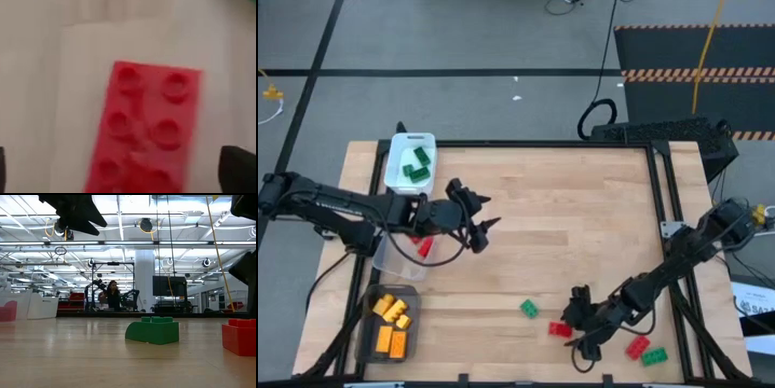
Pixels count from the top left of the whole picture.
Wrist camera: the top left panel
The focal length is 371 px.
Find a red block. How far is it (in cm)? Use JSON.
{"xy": [144, 162], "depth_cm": 11.4}
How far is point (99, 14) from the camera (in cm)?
15.8
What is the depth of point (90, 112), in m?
0.144
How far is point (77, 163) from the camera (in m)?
0.139
